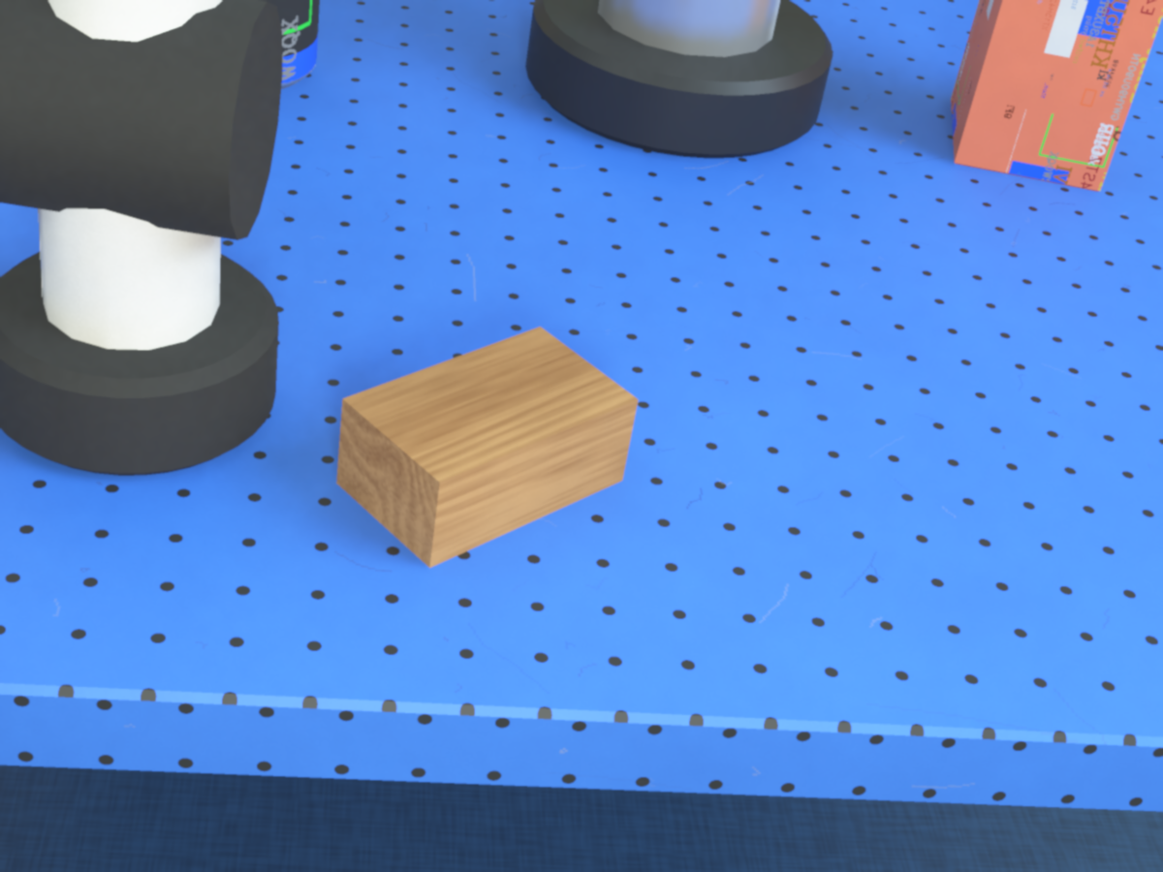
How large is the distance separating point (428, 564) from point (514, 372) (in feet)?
0.221

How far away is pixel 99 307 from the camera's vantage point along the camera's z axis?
49.3 cm

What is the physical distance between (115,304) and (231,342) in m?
0.036

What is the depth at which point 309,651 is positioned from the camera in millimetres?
463

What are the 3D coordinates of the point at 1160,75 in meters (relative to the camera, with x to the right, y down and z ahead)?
(0.291, -0.181, 0.872)

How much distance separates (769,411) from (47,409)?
23.3cm

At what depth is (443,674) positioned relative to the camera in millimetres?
463

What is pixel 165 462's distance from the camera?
0.507 meters

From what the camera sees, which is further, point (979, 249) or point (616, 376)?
point (979, 249)

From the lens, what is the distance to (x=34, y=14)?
453 mm

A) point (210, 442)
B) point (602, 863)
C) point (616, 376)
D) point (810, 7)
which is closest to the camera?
point (210, 442)

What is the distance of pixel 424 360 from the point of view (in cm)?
57.9

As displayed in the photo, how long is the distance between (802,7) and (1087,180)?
197 mm

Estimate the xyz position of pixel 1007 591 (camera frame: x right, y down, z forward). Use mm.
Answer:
(129, 47, 524)

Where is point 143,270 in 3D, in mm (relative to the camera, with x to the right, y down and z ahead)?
(-123, -46, 487)

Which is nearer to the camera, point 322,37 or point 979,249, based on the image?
point 979,249

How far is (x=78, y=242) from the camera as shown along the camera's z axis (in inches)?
18.97

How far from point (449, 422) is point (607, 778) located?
0.362 feet

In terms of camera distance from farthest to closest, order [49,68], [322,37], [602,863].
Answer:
[602,863], [322,37], [49,68]

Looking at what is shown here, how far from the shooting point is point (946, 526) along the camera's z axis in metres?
0.546

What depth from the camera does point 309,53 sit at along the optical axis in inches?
28.53

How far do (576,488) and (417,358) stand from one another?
8.7 centimetres
